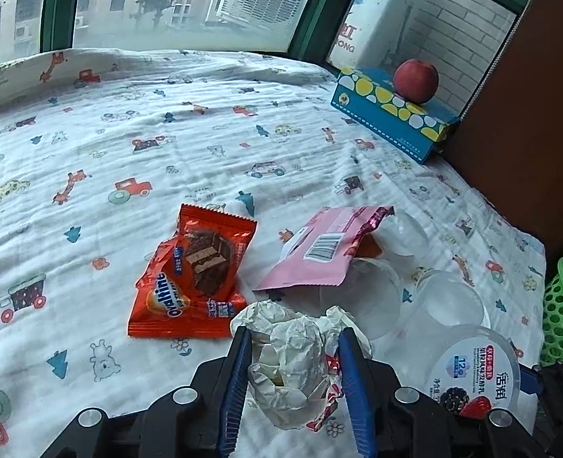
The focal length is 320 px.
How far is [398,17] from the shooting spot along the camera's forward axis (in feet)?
2.836

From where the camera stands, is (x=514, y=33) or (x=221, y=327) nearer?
(x=221, y=327)

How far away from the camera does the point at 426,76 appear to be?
1.574ft

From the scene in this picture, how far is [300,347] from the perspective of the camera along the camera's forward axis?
0.355ft

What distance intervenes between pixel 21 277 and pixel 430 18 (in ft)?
4.656

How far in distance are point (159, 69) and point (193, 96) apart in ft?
0.340

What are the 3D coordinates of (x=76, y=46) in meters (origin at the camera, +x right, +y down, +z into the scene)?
(-0.344, -0.314, 0.393)

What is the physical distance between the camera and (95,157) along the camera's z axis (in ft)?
0.993

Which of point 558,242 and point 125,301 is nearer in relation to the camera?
point 125,301

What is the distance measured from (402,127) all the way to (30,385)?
1.990 feet

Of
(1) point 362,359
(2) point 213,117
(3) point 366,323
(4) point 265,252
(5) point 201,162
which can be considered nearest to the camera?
(1) point 362,359

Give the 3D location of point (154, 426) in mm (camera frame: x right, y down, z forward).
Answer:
(-31, 46, 62)

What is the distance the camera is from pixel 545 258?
0.431 m

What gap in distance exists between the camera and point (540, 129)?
0.407 metres

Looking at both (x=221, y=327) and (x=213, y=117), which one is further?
(x=213, y=117)

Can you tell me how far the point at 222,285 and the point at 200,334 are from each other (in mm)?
38

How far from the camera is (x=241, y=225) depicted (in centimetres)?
25.1

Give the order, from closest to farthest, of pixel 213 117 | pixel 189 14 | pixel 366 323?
pixel 366 323 < pixel 213 117 < pixel 189 14

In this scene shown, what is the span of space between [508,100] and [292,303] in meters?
0.523

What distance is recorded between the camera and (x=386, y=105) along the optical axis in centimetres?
52.3

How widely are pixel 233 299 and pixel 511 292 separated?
0.361 metres

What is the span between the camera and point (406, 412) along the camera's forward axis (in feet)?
0.222

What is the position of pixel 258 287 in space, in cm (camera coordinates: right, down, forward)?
(-1.8, 4.5, 24.4)
